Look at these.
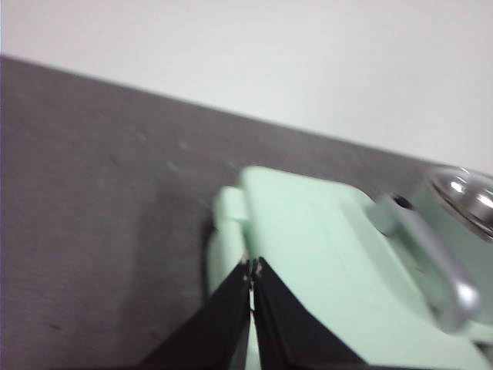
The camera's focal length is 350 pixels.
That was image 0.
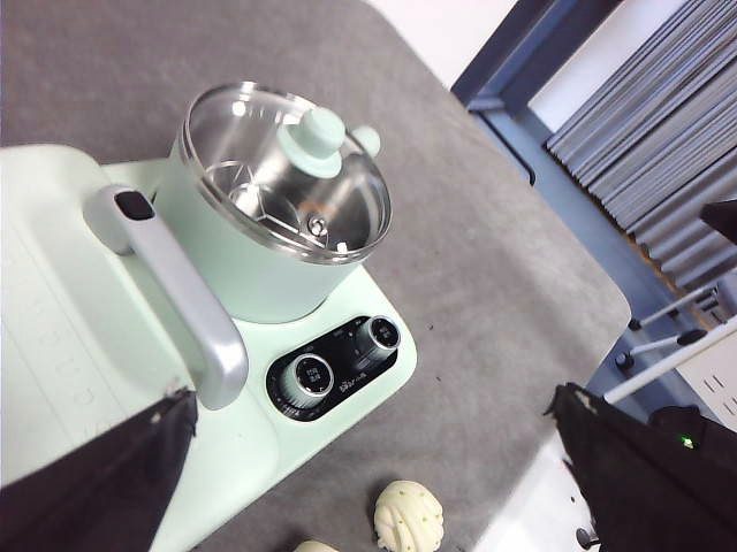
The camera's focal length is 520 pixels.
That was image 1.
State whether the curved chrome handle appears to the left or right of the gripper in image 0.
right
